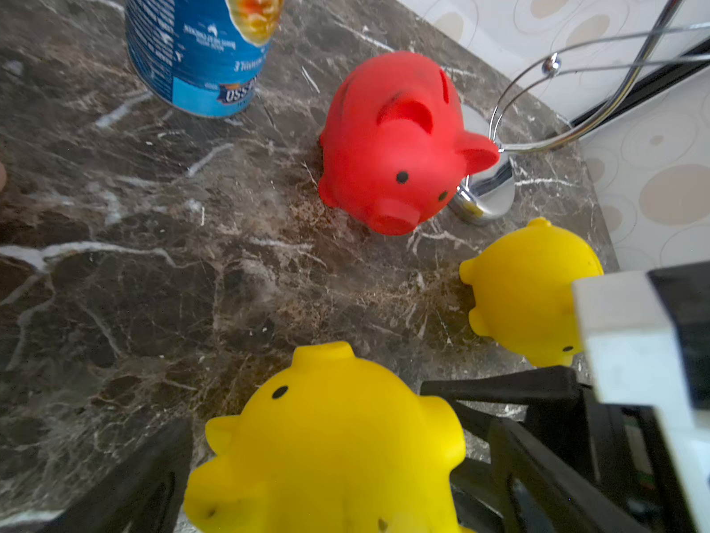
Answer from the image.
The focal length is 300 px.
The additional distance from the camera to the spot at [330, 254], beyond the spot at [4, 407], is 11.5 cm.
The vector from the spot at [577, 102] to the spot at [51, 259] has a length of 87.6 cm.
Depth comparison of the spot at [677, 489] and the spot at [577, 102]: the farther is the spot at [577, 102].
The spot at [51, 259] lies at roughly 14.3 cm from the camera.
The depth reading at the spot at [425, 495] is 10.4 cm.
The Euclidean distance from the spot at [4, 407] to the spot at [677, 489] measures 27.4 cm.
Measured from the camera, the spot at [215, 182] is 20.0 cm away.
